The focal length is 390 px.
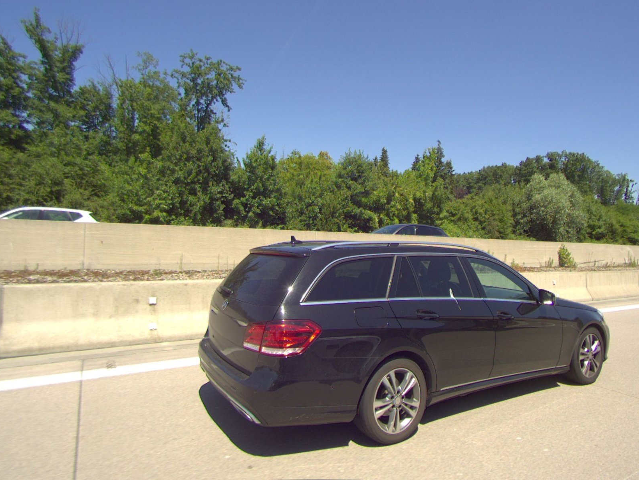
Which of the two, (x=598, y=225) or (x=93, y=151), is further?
(x=598, y=225)

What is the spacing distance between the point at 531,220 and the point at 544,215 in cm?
280

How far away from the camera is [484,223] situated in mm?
46165

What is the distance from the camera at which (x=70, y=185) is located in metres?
26.3

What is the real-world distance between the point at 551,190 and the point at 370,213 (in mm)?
28433

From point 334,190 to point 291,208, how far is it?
18.0ft

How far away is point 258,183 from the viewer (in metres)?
31.1

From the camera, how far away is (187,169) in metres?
30.5

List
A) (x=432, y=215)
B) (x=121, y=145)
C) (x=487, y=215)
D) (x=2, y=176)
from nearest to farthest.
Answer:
(x=2, y=176)
(x=432, y=215)
(x=487, y=215)
(x=121, y=145)

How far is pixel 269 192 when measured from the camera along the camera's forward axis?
3208 centimetres

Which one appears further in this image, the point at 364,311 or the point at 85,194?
the point at 85,194

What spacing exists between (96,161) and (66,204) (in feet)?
13.1

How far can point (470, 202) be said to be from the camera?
47.4 metres

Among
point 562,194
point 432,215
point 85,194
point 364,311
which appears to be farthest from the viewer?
point 562,194

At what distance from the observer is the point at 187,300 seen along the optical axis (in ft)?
10.3

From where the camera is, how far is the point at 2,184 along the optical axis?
78.3ft

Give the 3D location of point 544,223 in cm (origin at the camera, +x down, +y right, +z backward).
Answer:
(-209, 2919, -5095)

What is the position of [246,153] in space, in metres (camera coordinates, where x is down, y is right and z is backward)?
(-6.48, -5.73, -30.81)

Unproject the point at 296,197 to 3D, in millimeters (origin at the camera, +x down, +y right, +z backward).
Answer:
(-3723, -2037, -35454)

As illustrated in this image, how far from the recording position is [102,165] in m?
30.8

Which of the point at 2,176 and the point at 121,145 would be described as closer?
the point at 2,176

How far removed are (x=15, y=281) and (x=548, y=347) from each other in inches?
324

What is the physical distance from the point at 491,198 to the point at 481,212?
334 centimetres
